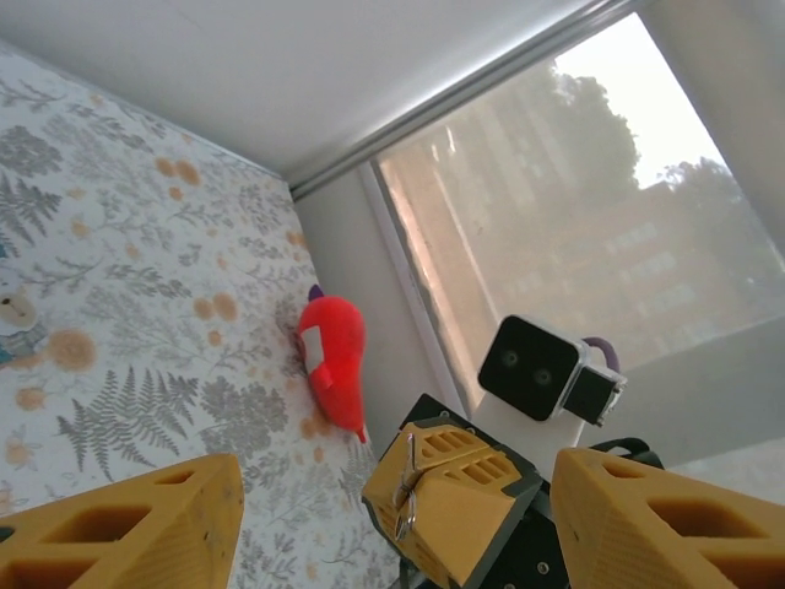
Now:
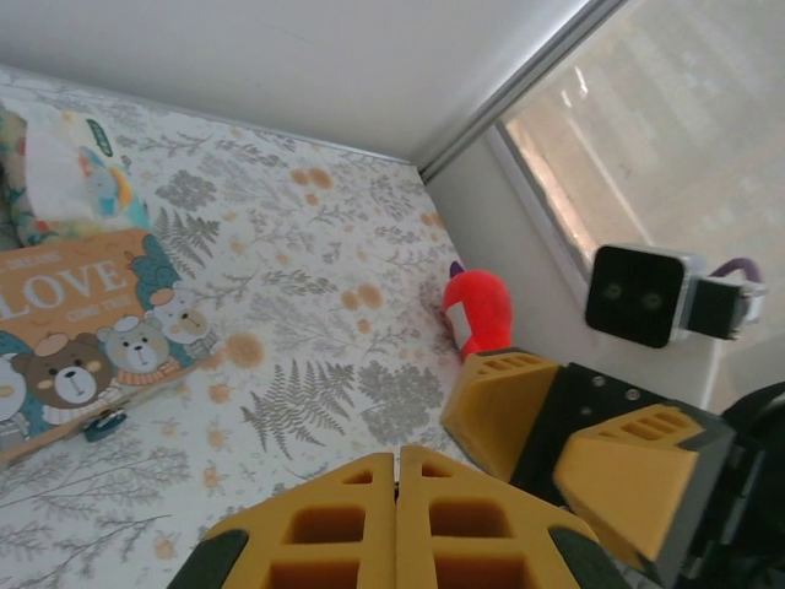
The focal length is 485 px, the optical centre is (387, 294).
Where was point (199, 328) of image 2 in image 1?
[23, 318]
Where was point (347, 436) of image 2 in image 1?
[182, 456]
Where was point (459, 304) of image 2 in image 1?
[315, 328]
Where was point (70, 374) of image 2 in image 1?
out of view
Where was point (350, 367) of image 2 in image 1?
[194, 381]
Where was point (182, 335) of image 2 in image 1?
[0, 324]
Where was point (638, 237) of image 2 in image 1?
[479, 290]
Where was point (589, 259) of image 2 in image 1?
[437, 303]
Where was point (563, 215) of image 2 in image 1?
[420, 257]
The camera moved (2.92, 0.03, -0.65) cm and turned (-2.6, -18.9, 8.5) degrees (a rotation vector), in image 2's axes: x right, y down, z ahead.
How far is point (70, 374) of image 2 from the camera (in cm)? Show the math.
Same point in image 1: out of view, so can't triangulate
Estimated depth ~ 32.2 cm
